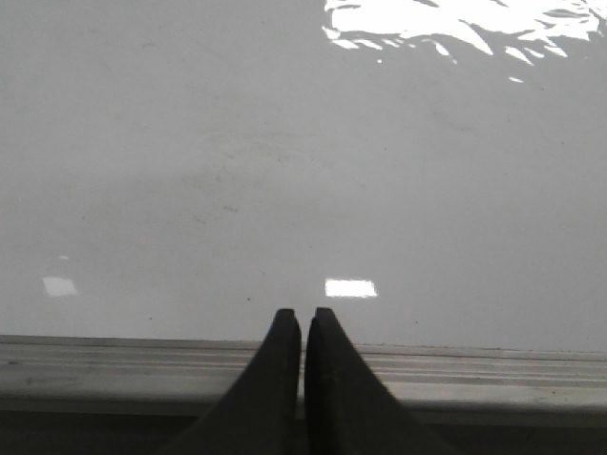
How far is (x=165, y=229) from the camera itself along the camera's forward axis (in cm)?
17.6

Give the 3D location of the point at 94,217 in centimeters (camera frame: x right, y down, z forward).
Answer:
(-7.7, -0.4, 17.6)

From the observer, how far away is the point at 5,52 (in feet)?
0.58

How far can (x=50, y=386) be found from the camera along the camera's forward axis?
6.50 inches

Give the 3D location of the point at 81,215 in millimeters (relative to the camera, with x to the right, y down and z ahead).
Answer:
(-82, -5, 176)

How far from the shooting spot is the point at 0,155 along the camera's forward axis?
176 mm

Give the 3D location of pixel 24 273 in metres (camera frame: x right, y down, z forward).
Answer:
(-0.102, 0.017, 0.175)

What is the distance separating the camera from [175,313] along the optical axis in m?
0.18

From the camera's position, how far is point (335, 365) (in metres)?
0.09

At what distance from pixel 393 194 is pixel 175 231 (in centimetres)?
8.3

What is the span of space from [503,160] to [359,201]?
0.06m

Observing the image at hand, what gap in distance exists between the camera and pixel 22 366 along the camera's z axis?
0.560 feet

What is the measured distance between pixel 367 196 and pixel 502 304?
0.206 ft

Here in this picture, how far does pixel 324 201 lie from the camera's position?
0.18m

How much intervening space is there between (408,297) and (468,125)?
68mm

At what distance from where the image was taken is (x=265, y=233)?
0.578 feet

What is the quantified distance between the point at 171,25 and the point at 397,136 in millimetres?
96

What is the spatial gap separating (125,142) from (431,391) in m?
0.14
